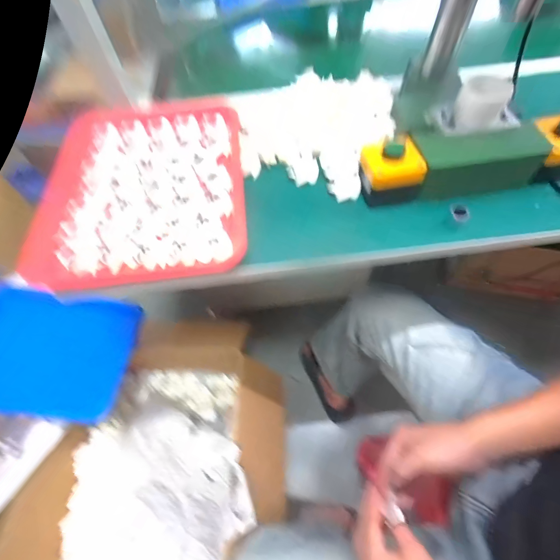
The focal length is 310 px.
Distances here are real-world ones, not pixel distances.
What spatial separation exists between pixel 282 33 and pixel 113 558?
1.371 meters

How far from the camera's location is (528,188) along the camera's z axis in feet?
1.420

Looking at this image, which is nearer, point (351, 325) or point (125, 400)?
point (351, 325)

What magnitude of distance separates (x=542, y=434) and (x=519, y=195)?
0.307 metres

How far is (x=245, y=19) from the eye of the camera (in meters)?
0.842

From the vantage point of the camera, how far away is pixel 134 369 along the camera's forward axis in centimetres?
85.5

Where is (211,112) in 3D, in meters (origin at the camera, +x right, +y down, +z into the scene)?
(-0.113, -0.277, 0.519)

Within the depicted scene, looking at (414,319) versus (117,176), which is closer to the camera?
(117,176)

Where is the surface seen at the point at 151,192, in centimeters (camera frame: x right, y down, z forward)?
(-18.0, -12.3, 43.7)

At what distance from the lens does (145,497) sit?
0.671 m

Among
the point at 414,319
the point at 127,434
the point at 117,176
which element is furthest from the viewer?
the point at 127,434

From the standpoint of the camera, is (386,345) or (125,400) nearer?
(386,345)

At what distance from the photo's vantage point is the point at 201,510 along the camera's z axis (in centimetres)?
61.5

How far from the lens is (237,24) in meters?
0.851

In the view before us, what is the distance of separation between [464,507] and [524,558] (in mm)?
65

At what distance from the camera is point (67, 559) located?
2.149 feet

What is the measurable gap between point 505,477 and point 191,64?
116.2 centimetres

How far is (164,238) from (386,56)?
125.7cm

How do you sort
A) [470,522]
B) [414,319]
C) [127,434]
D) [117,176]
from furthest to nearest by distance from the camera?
1. [127,434]
2. [414,319]
3. [117,176]
4. [470,522]

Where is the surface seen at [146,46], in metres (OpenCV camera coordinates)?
(-0.370, -0.648, 0.875)

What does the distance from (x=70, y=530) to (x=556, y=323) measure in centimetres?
153.5

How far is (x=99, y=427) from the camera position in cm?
76.4

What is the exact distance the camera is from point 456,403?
0.487 m
